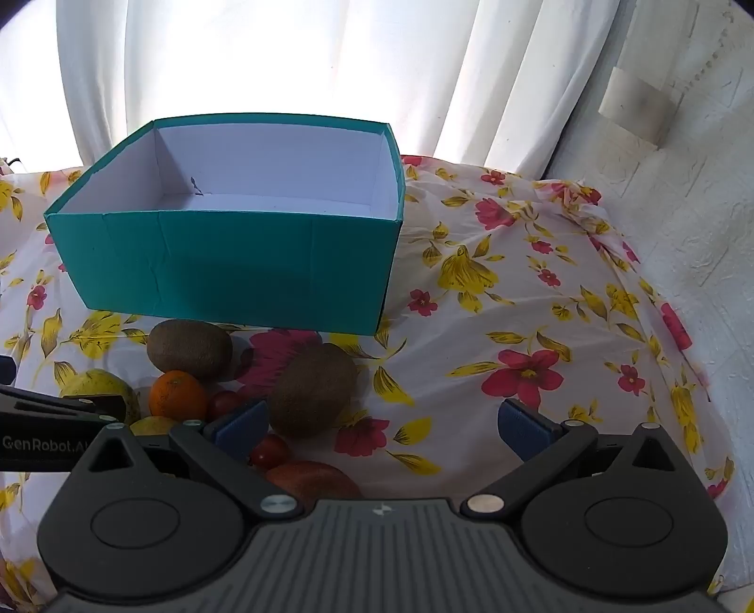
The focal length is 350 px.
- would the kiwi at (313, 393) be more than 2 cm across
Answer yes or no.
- Yes.
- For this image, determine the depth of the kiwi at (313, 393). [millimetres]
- 210 mm.
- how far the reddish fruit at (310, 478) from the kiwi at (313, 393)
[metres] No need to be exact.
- 0.06 m.
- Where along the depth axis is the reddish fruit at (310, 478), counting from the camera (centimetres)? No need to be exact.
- 16 cm.
